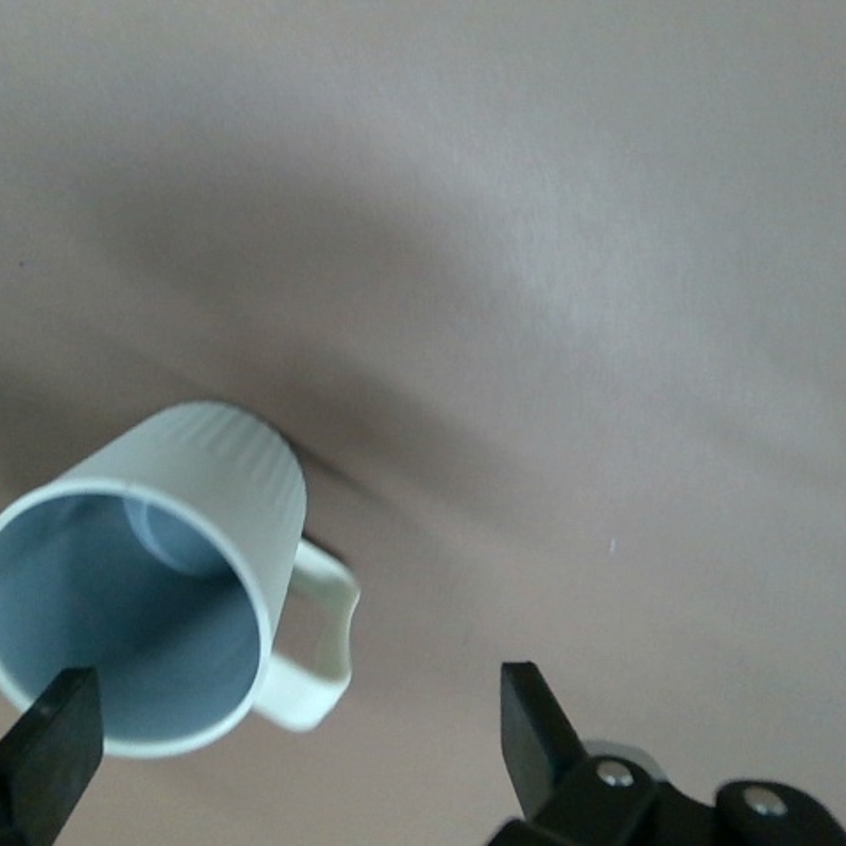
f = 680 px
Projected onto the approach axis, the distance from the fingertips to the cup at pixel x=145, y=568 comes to 0.100 m.
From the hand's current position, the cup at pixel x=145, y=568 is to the left.
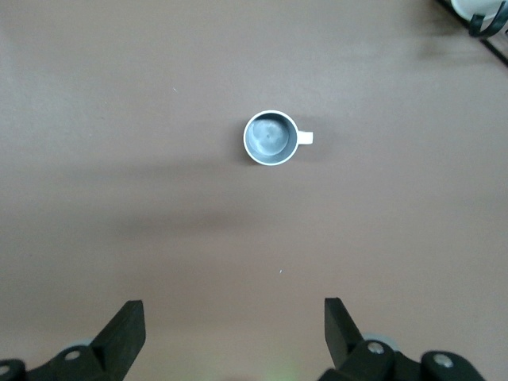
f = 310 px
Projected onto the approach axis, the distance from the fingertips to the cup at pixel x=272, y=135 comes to 0.393 m.
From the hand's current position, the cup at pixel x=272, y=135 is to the right.
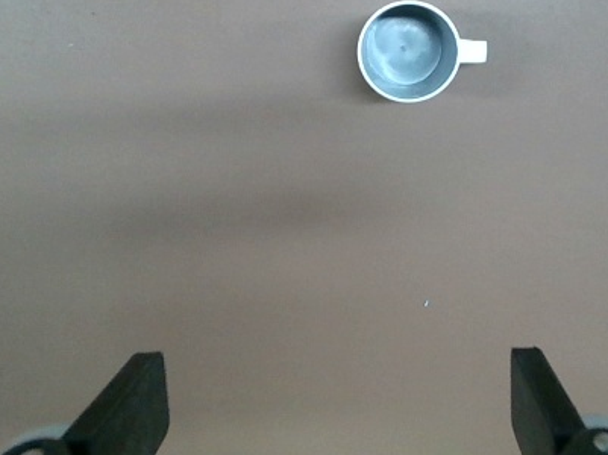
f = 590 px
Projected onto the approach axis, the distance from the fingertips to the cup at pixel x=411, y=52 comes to 0.404 m.
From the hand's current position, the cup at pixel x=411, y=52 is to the right.
